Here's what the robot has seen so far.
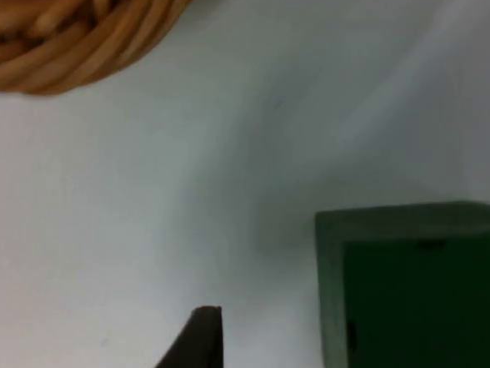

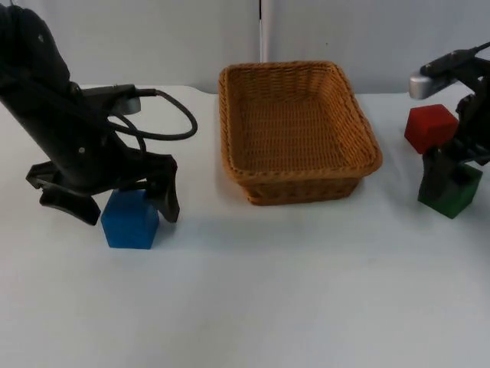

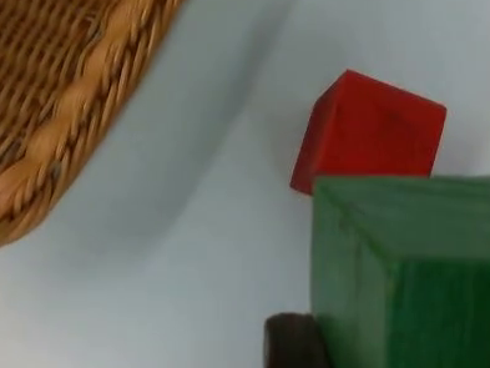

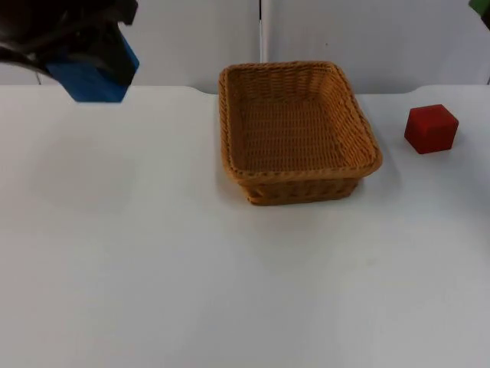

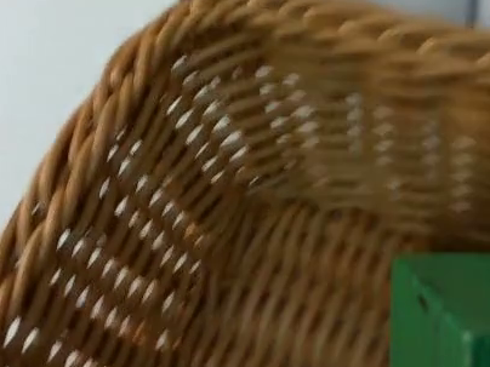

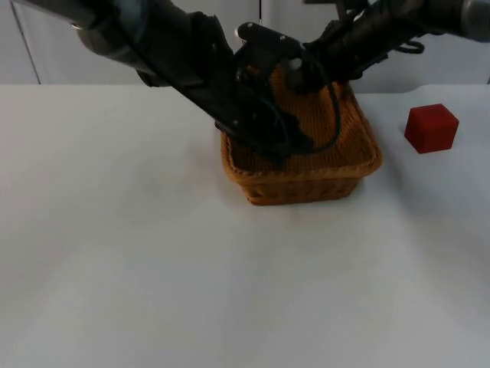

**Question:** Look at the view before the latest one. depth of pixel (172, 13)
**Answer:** ~198 mm.

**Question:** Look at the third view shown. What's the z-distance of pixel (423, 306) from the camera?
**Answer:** ~78 mm.

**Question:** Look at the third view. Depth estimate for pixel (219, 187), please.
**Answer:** ~371 mm.

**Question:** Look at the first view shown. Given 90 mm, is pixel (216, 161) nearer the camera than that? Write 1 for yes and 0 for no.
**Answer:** 0

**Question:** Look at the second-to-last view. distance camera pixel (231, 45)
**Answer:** ~199 mm.

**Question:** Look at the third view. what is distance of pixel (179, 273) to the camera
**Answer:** ~358 mm.

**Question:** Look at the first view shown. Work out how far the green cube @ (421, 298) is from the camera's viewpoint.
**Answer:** ~112 mm.

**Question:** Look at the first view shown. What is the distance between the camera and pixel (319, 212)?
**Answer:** ~159 mm.

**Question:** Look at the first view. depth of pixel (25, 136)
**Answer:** ~157 mm.

